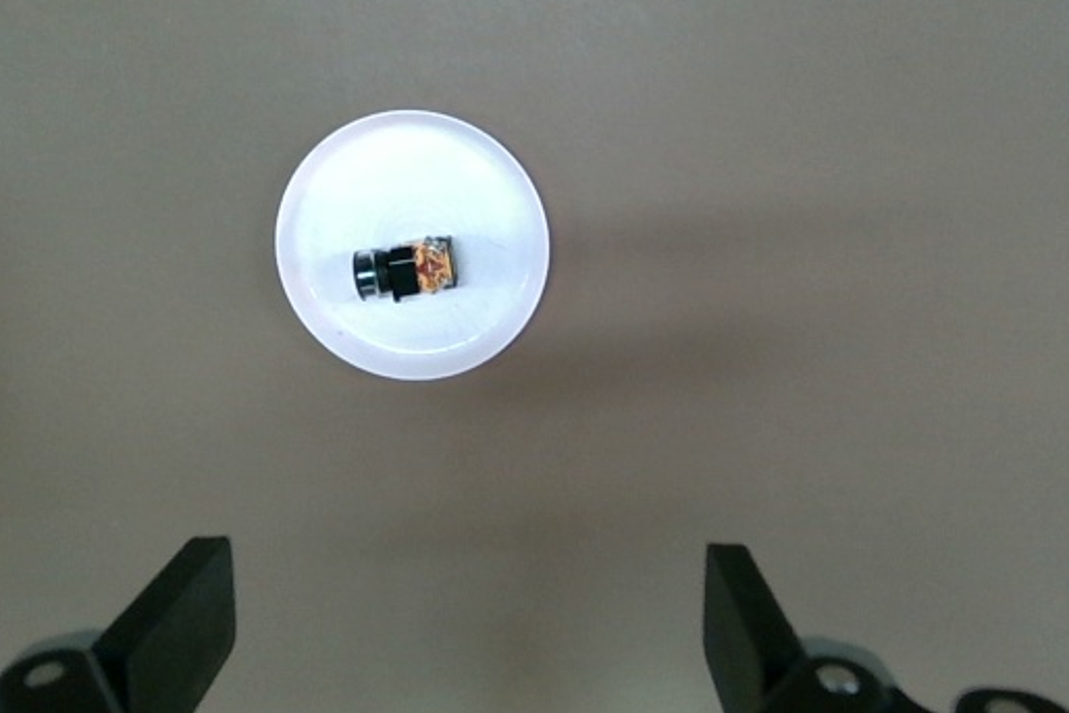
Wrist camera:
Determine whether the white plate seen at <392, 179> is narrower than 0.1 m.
No
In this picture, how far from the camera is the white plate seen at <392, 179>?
About 544 mm.
